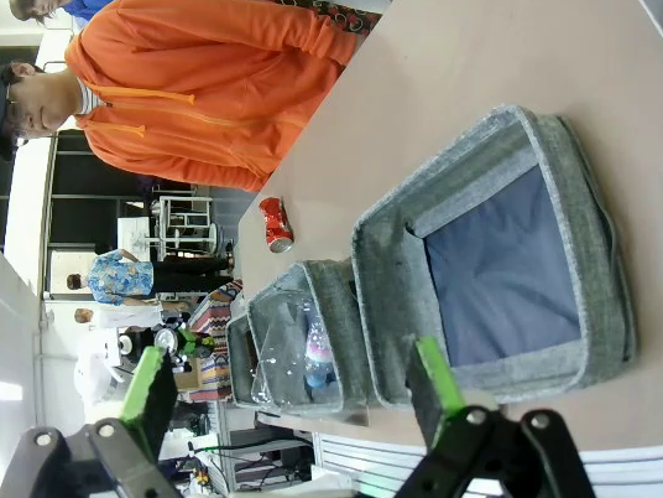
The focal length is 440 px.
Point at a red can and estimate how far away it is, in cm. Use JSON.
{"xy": [277, 227], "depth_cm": 94.9}
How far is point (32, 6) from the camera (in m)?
1.608
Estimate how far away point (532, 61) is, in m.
0.362
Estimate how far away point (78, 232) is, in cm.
553.4
